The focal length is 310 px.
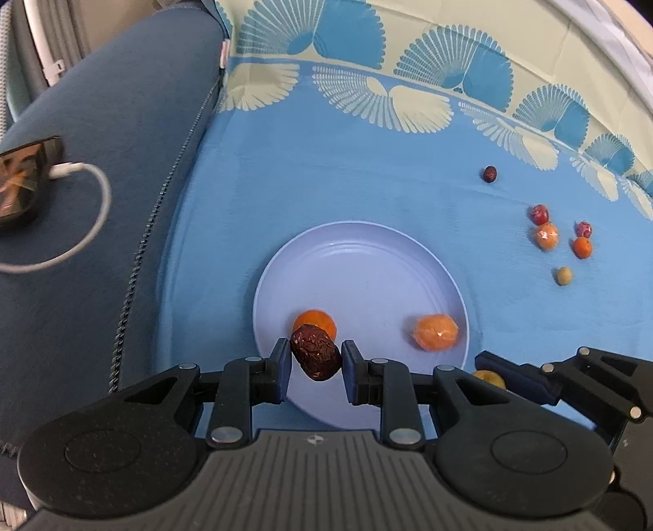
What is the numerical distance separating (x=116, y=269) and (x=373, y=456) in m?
0.22

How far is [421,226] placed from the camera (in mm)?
345

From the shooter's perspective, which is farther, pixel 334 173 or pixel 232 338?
pixel 334 173

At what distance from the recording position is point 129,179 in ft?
0.69

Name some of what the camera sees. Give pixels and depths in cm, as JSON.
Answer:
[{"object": "lavender plate", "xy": [358, 261], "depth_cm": 29.8}]

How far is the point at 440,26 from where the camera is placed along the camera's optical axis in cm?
38.2

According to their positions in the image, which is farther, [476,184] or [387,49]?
[387,49]

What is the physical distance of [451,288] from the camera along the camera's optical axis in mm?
280

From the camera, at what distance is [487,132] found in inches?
18.74

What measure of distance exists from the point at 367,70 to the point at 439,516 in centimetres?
60.3

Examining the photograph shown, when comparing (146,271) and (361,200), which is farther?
(361,200)

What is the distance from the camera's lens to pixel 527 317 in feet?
0.98

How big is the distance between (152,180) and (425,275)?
28.5cm

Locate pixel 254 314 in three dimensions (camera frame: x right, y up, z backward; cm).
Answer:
(-5.2, -3.4, -24.2)

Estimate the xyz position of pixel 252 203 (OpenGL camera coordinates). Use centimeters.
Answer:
(-7.3, 7.7, -32.6)

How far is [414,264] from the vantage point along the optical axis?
29.8cm

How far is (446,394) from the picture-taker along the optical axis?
7.9cm

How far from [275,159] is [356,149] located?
11.5cm
